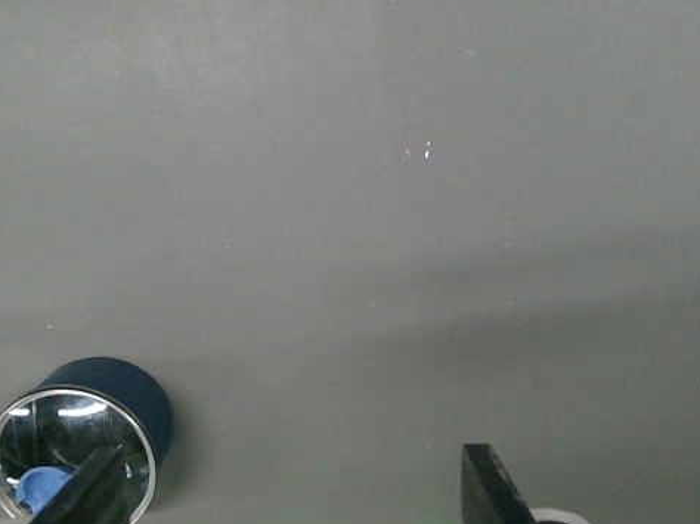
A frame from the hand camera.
How far into the scene is the spot at [61, 468], counting from the camera?
=> The camera is 57.5 centimeters from the spot at [61, 468].
What's the camera depth reading for the spot at [560, 486]?
=> The depth is 67.3 centimeters.
The spot at [335, 464] — depth?
=> It's about 66.3 centimeters away.
Is the spot at [665, 192] at less than 100 centimeters from the camera? Reply YES or NO.
=> YES
Say the depth of the spot at [207, 158].
=> About 57.6 centimeters from the camera.
